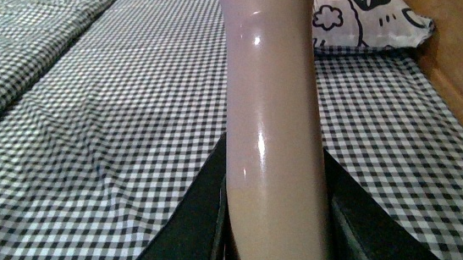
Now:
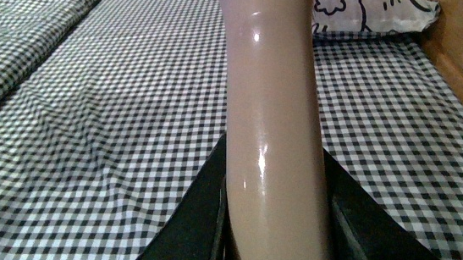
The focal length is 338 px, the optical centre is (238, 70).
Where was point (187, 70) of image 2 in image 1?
[188, 83]
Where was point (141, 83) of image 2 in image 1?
[143, 95]
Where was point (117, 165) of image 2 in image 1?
[118, 175]
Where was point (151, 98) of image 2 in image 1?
[153, 110]
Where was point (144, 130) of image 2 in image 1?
[145, 141]
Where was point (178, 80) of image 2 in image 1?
[178, 93]
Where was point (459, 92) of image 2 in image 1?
[452, 106]
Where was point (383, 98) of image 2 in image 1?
[379, 111]
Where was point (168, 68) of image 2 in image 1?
[169, 80]
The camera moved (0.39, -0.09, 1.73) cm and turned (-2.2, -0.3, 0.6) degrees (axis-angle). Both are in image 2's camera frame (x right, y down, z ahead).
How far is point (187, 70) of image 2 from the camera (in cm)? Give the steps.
Match in image 1: (188, 83)
Lens distortion: small
Without the rotation = (188, 83) rotated by (2.2, 0.3, -0.6) degrees = (190, 71)
Disparity in x = 190 − 187 = 3 px, too small to triangulate
Estimated depth ≈ 82.6 cm
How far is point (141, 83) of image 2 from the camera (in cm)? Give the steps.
Match in image 1: (143, 95)
Lens distortion: small
Without the rotation = (143, 95) rotated by (2.2, 0.3, -0.6) degrees = (145, 83)
Disparity in x = 145 − 141 = 4 px, too small to triangulate
Estimated depth ≈ 80.1 cm
